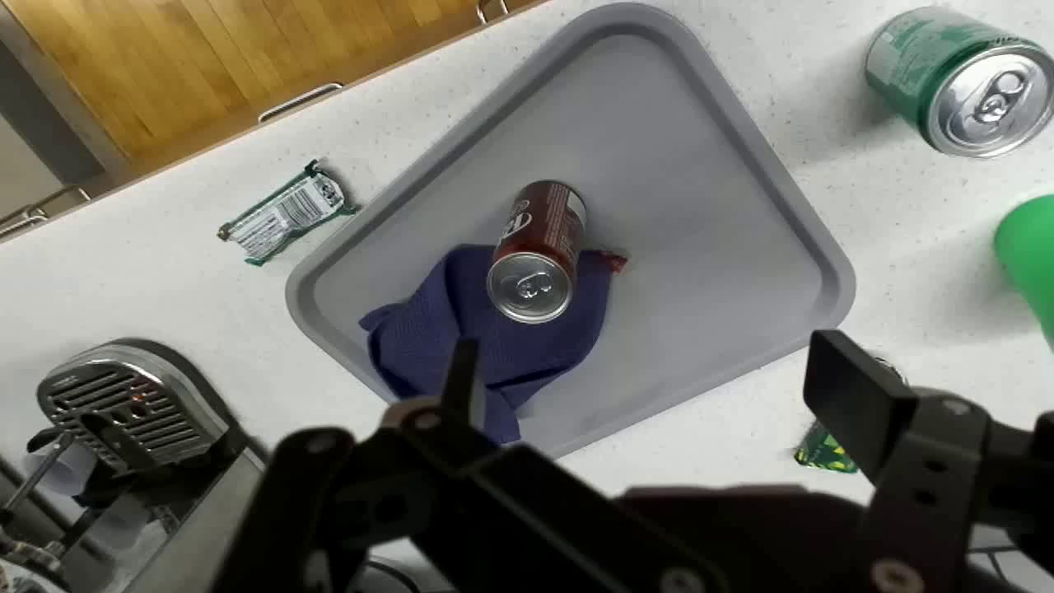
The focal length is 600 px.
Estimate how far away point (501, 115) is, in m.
0.418
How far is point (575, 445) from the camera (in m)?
0.587
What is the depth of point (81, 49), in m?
1.371
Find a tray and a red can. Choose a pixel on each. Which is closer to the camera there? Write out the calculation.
Tray: pixel (700, 230), depth ≈ 45.0 cm
Red can: pixel (540, 246), depth ≈ 36.6 cm
Depths: 36.6 < 45.0
Closer: red can
